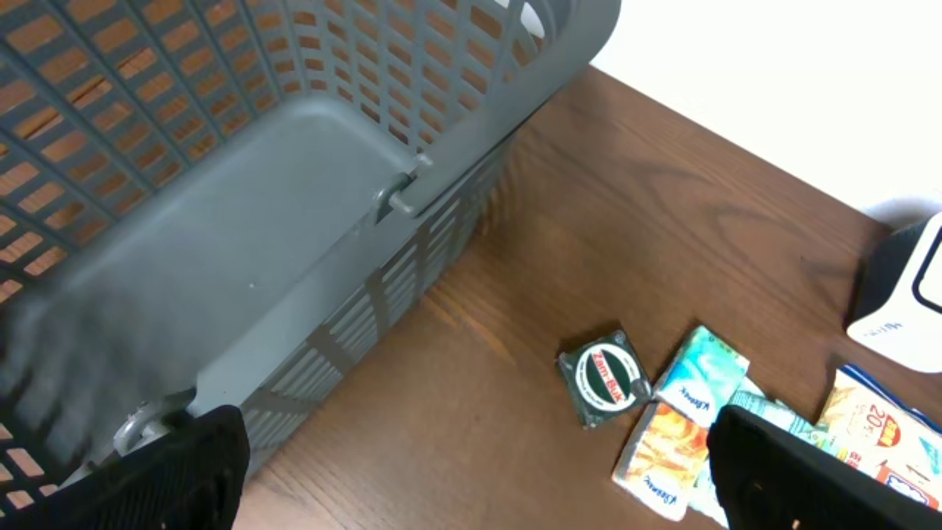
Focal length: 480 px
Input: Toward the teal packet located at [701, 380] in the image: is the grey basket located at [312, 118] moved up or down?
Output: down
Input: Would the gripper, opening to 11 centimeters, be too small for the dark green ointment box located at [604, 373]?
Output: No
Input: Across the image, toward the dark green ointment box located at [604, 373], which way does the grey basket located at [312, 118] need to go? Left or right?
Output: right
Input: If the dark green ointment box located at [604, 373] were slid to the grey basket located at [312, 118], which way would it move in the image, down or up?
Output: up
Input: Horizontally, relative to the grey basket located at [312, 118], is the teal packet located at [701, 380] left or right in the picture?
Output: right
